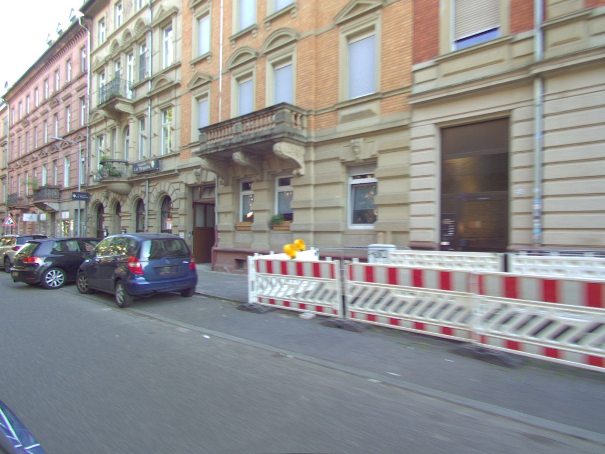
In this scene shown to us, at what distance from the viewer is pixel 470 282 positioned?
4914mm

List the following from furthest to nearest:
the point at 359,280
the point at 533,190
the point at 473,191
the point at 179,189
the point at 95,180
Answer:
the point at 95,180, the point at 179,189, the point at 473,191, the point at 533,190, the point at 359,280

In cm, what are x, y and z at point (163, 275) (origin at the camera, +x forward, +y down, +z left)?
(838, 106, 310)

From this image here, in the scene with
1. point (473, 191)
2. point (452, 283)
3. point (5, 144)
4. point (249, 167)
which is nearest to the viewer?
point (452, 283)

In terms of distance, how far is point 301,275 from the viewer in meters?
6.82

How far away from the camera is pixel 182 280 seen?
8.67 m

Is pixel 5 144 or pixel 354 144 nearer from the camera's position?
pixel 354 144

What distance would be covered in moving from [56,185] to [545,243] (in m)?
31.2

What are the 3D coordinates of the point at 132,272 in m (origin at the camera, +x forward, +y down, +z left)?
(7.90, 0.93, 3.56)

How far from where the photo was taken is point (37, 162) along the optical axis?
31730mm

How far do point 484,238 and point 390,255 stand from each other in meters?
2.55

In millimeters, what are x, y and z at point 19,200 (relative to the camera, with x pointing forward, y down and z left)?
(34994, -2395, 26385)

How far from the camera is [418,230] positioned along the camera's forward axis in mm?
9385

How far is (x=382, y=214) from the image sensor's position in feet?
33.0

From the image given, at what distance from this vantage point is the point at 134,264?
26.6 ft

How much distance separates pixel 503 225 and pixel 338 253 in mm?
4291

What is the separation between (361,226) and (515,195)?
4.06 metres

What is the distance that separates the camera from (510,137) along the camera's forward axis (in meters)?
8.22

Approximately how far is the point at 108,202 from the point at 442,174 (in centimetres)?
1927

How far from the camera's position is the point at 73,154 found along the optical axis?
25963 mm

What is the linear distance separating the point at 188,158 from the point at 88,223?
460 inches

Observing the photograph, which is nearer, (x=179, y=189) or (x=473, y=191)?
(x=473, y=191)

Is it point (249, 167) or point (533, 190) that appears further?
point (249, 167)
